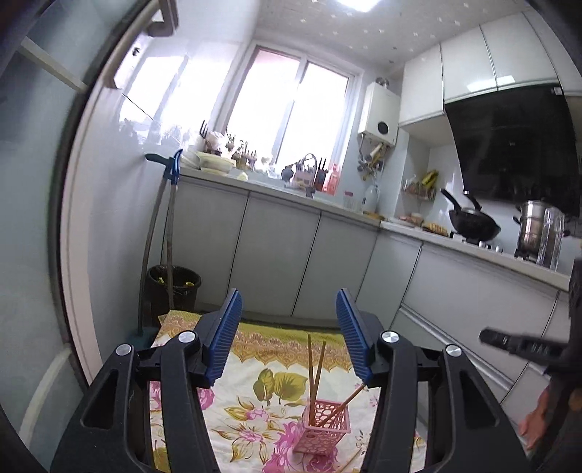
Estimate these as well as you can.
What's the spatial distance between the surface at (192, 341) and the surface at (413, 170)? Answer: 190.3 centimeters
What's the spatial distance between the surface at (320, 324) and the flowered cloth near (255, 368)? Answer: 94.9 centimeters
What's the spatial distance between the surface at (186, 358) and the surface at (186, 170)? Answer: 111.0 centimeters
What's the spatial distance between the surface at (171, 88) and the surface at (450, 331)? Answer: 139.5 centimeters
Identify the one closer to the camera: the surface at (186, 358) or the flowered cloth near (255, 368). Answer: the surface at (186, 358)
